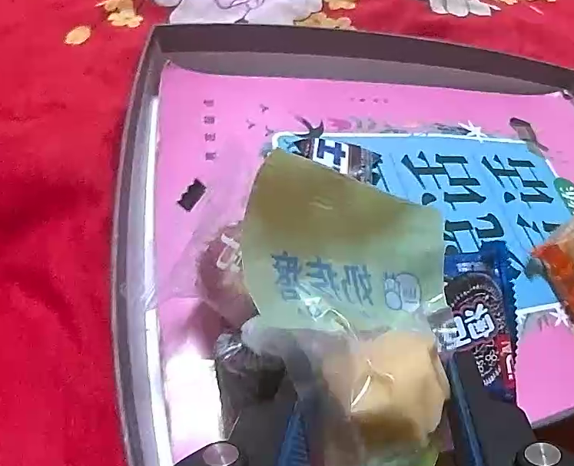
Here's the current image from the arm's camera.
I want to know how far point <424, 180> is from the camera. 0.230 metres.
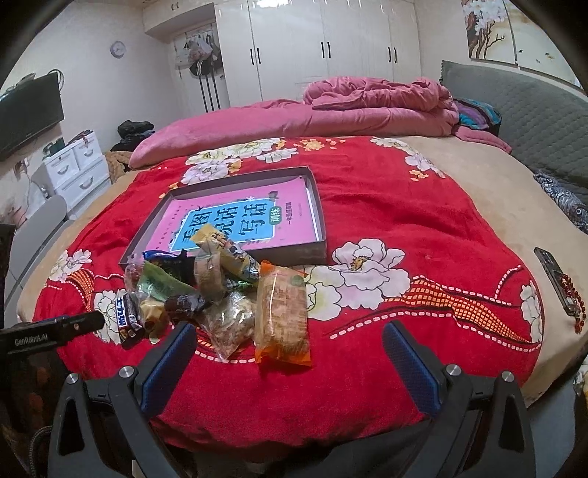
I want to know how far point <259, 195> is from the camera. 0.407 metres.
